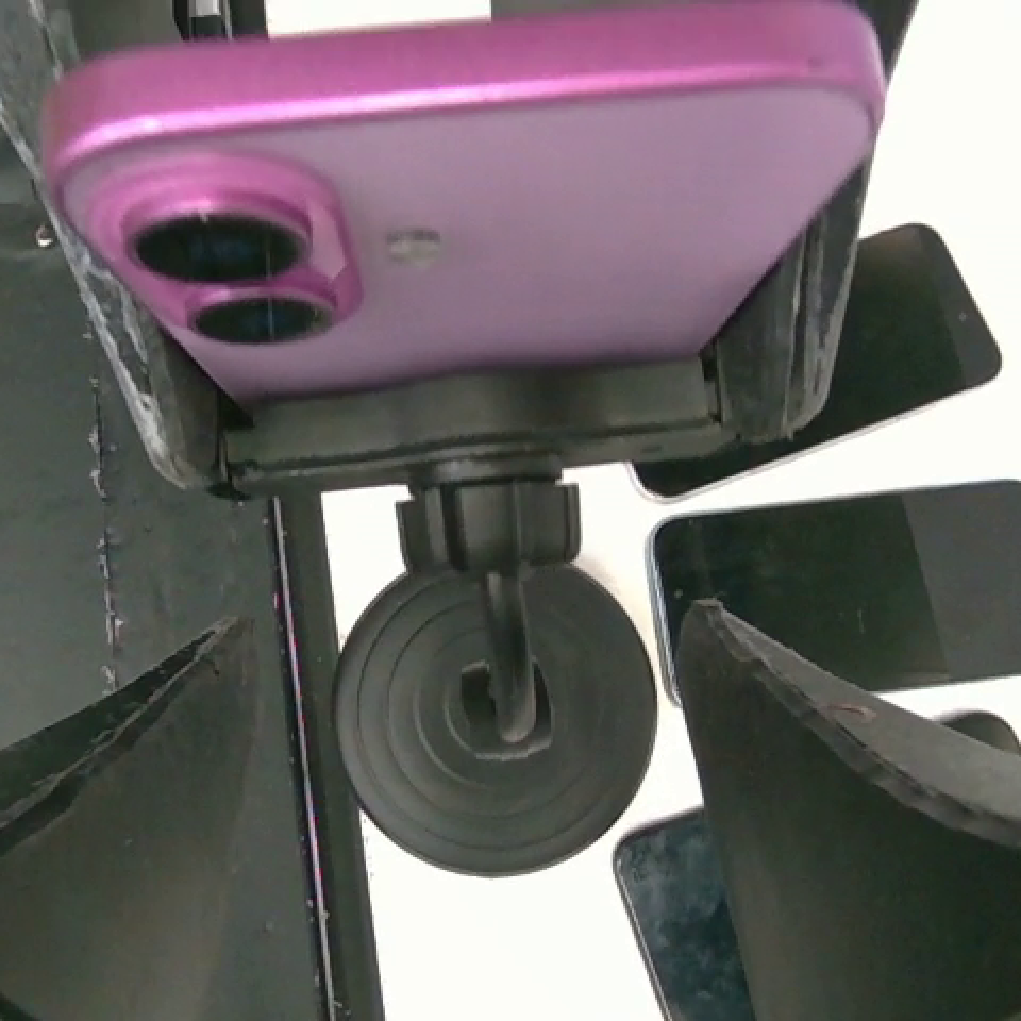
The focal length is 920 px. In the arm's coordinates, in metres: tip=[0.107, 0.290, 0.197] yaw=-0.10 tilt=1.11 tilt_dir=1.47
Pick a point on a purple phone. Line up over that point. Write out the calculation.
Purple phone: pixel (392, 207)
Going straight down, the gripper lands at: (469, 628)
Gap right in the image ≈ -0.005 m
Gap up in the image ≈ 0.029 m
Image right, in the arm's axes = (cos(yaw), sin(yaw)) = (cos(-0.10), sin(-0.10)) = (0.995, -0.100)
Image up, in the arm's axes = (-sin(yaw), cos(yaw)) = (0.100, 0.995)
Move = gap right × image right + gap up × image up = -0.005 × (0.995, -0.100) + 0.029 × (0.100, 0.995) = (-0.002, 0.029) m
New position = tip + move = (0.107, 0.290) + (-0.002, 0.029) = (0.105, 0.319) m
Distance to move = √((-0.002)² + 0.029²) = 0.029 m
Lined up already (within 0.02 m)? 0.029 ≥ 0.02, so no
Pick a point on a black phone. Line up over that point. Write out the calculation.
Black phone: pixel (898, 583)
Going straight down, the gripper lands at: (469, 628)
Gap right in the image ≈ 0.151 m
Gap up in the image ≈ 0.033 m
Image right, in the arm's axes = (cos(yaw), sin(yaw)) = (cos(-0.10), sin(-0.10)) = (0.995, -0.100)
Image up, in the arm's axes = (-sin(yaw), cos(yaw)) = (0.100, 0.995)
Move = gap right × image right + gap up × image up = 0.151 × (0.995, -0.100) + 0.033 × (0.100, 0.995) = (0.154, 0.018) m
New position = tip + move = (0.107, 0.290) + (0.154, 0.018) = (0.261, 0.308) m
Distance to move = √(0.154² + 0.018²) = 0.155 m
Lined up already (within 0.02 m)? 0.155 ≥ 0.02, so no
